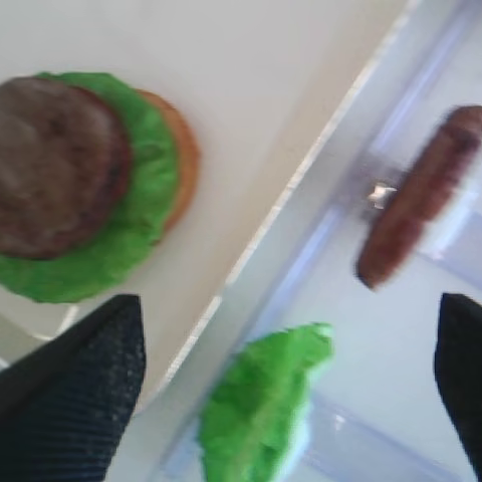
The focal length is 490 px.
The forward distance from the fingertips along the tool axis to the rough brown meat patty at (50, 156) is 12.8cm.
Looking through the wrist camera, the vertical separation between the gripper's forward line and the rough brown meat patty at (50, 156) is 1.2cm up.
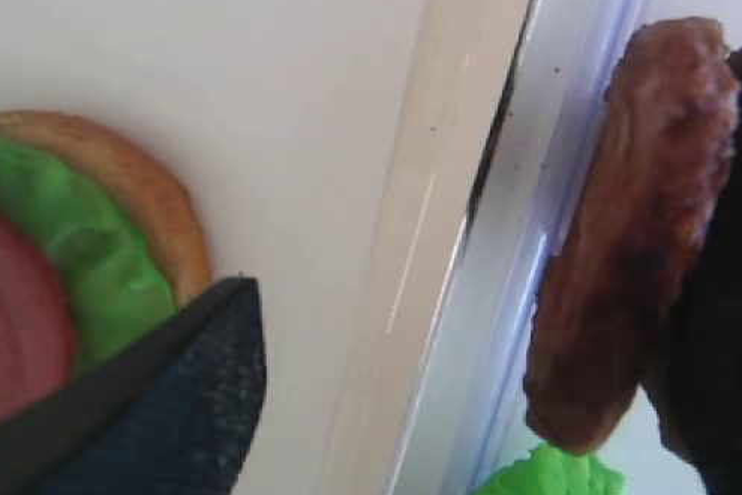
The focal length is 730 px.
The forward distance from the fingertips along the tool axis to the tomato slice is 4.8cm.
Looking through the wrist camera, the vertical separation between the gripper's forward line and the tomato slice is 3.4cm down.
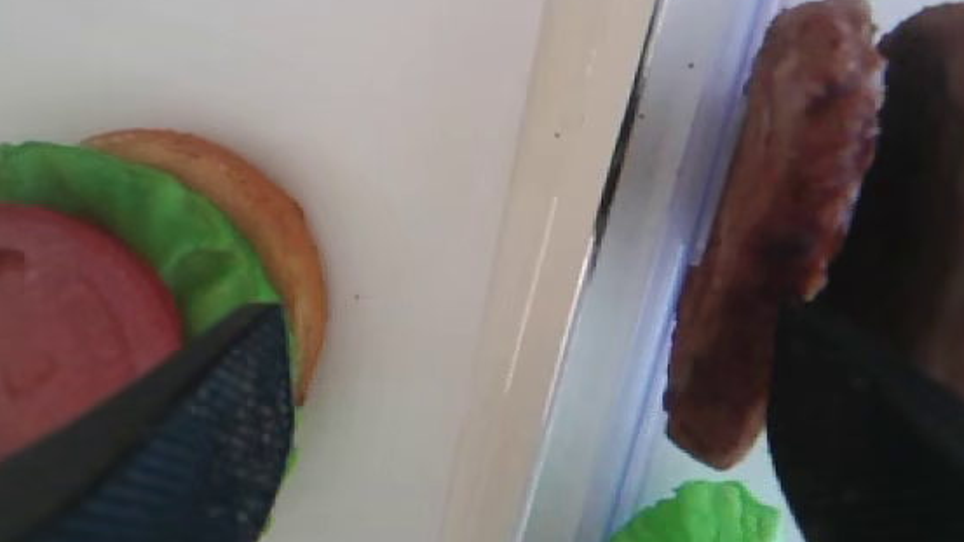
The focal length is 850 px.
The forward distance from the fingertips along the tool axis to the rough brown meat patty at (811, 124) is 1.4cm.
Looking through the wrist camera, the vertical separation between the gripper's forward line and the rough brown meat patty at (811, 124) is 3.1cm up.
